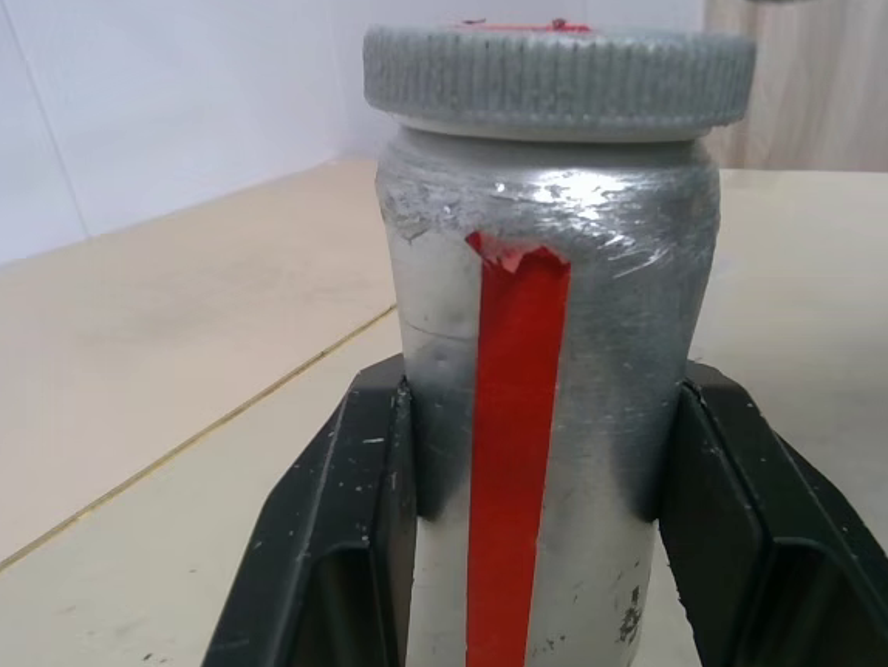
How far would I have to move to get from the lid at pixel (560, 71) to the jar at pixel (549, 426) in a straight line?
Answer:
3.7 centimeters.
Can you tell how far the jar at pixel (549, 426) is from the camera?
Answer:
6.9 centimeters.
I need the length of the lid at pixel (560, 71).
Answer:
4.2 centimeters.
